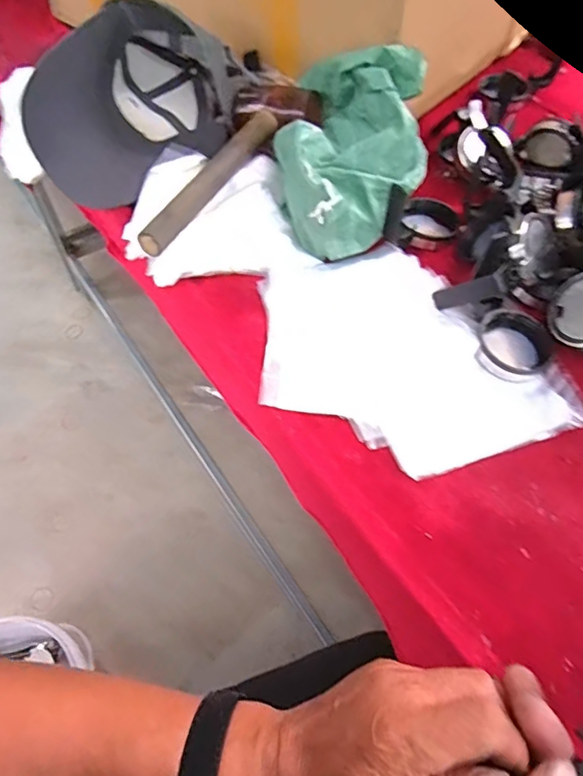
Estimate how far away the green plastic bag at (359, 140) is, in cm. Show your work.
Edges: (346, 51), (346, 259)
True span ≈ 21.5 cm
Span in the image = 259 − 51 = 208 px
Focal length ≈ 510 px
Depth = focal length × true span / span in the image = 510 × 21.5 / 208 = 52.7 cm
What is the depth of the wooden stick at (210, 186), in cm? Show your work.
Edges: (273, 113), (143, 250)
True span ≈ 19.8 cm
Span in the image = √((273 − 143)² + (250 − 113)²) = 189 px
Depth = focal length × true span / span in the image = 510 × 19.8 / 189 = 53.4 cm
